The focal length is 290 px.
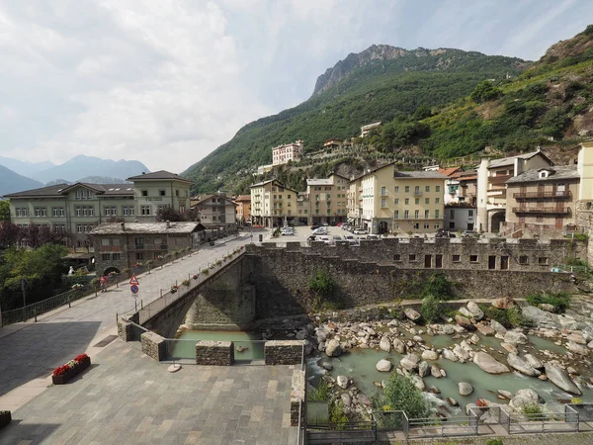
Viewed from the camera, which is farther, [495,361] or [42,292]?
[42,292]

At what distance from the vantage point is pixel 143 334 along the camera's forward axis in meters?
11.5

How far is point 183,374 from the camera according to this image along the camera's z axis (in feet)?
32.7

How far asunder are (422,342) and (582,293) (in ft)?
61.8

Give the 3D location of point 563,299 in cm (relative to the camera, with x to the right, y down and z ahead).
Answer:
(2722, 780, 2914)

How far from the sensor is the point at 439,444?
9.86 meters

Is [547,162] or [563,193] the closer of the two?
[563,193]

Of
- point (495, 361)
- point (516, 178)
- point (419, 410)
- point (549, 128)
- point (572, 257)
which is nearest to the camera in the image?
point (419, 410)

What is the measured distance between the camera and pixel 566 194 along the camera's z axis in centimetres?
3416

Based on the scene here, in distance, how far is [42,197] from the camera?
49406 mm

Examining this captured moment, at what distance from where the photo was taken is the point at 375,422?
9539mm

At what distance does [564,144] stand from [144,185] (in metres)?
80.0

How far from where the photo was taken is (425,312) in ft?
94.1

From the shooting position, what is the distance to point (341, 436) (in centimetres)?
948

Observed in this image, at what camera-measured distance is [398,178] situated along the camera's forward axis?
50188mm

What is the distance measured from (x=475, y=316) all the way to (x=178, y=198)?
46251 millimetres

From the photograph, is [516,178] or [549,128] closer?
[516,178]

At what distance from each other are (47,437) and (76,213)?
53.4 m

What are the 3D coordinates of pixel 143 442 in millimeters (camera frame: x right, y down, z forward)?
(-3784, 5450, 7094)

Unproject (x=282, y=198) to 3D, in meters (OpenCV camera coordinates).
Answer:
(-3.73, -6.30, 74.44)

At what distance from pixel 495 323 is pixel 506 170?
29.9m

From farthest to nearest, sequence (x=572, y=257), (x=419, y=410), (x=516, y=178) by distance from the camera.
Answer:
(x=516, y=178), (x=572, y=257), (x=419, y=410)

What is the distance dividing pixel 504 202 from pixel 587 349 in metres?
26.8
